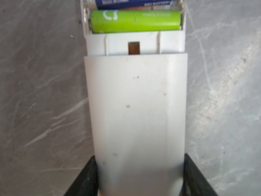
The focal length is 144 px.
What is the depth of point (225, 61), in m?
0.081
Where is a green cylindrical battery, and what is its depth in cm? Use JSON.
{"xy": [135, 21], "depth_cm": 6.8}
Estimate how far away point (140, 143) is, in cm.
7.6
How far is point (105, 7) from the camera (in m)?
0.072
